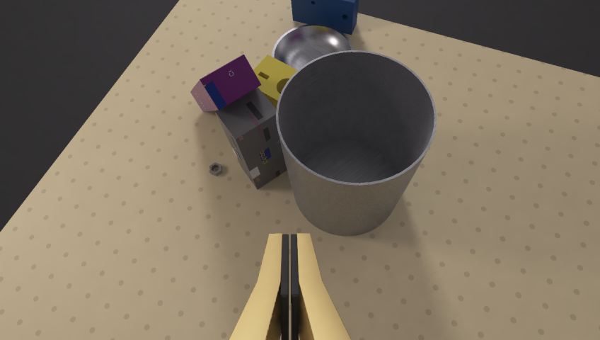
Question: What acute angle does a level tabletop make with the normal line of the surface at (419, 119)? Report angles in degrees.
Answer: 0 deg.

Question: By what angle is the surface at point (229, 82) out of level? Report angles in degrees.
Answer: 39 deg.

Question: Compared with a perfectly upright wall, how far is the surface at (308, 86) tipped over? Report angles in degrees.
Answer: 0 deg.

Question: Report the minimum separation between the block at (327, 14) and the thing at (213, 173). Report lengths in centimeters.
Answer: 24 centimetres.

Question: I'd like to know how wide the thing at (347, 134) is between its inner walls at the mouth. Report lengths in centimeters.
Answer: 12 centimetres.

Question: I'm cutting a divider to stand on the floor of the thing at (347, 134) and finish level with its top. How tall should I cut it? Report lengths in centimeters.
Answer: 14 centimetres.

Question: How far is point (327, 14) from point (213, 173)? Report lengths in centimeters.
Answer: 25 centimetres.

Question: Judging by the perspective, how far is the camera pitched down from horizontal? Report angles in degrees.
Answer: 65 deg.

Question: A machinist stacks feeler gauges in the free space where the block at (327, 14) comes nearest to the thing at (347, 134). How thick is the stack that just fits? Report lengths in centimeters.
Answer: 16 centimetres.

